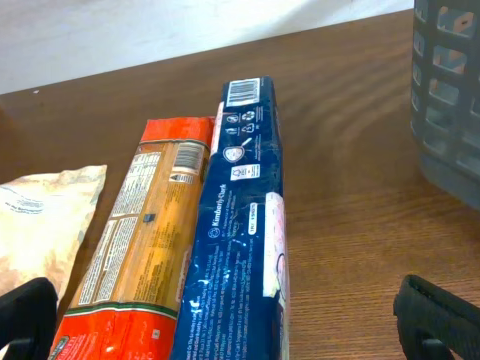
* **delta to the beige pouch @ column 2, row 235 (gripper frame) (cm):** 23.2 left, 11.6 down and 19.0 forward
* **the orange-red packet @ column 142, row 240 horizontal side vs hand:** left
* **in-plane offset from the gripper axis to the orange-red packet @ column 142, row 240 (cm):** 7.7 left and 8.7 down
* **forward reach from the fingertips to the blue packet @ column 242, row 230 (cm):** 9.5
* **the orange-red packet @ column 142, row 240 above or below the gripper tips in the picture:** above
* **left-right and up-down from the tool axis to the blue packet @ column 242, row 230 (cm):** 0.3 right and 4.3 down
